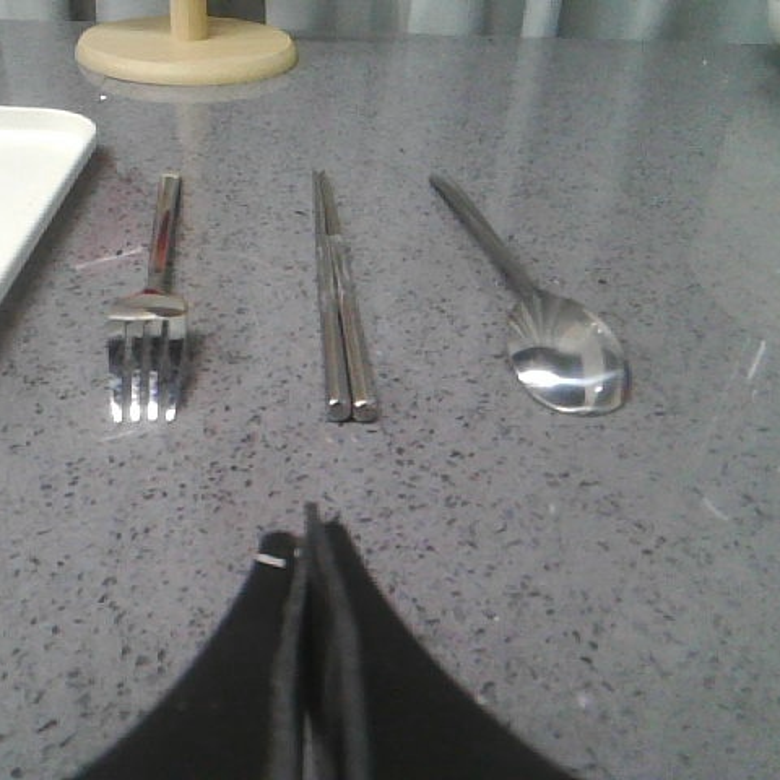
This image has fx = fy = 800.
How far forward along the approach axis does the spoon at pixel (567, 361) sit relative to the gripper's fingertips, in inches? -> 5.6 in.
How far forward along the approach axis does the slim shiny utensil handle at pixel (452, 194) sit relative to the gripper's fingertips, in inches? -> 10.4 in.
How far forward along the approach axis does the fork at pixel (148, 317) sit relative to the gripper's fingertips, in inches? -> 4.9 in.
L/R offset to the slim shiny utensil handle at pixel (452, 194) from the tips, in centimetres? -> 6.6 cm to the right.
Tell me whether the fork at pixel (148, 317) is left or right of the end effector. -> Left.
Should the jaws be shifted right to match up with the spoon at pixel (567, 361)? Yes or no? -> Yes.
